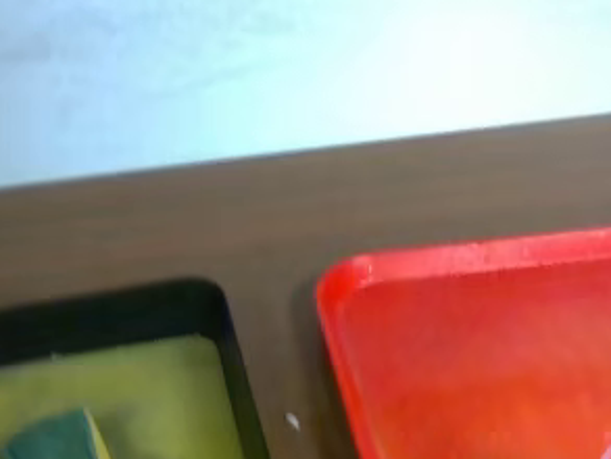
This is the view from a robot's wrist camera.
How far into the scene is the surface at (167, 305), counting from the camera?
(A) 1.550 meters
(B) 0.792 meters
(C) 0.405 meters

C

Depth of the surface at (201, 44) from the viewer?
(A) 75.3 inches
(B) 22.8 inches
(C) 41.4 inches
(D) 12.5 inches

B

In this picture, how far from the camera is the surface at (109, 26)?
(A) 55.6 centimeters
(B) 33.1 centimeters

A

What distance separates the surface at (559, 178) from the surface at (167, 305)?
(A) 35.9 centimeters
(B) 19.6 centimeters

A

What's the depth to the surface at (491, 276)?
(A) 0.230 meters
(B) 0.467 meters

B

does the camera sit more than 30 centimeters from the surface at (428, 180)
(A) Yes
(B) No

A

